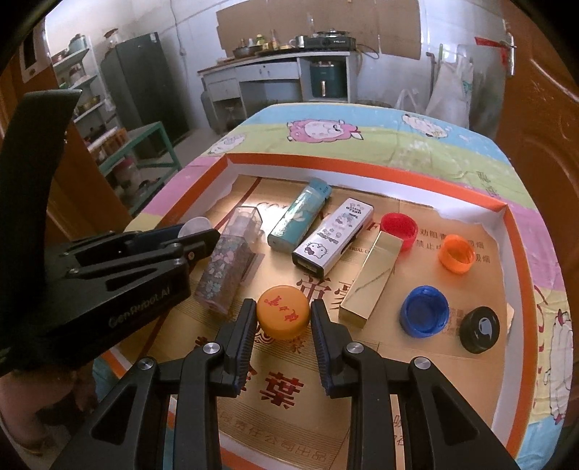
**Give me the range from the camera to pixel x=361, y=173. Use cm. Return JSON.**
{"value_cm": 18.5}

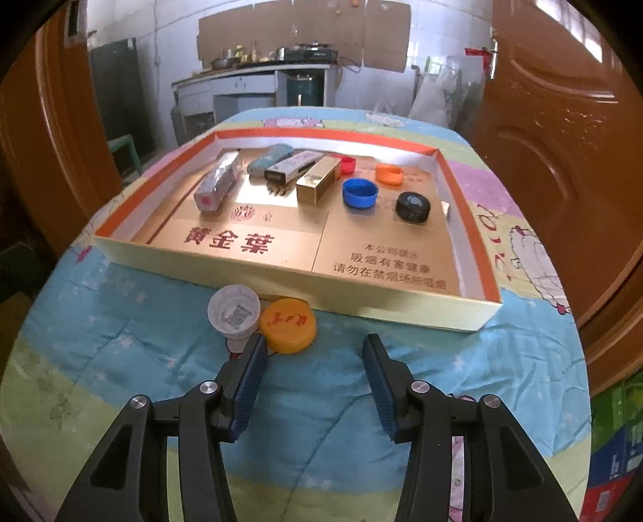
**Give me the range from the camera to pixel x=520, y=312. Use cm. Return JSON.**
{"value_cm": 13.9}

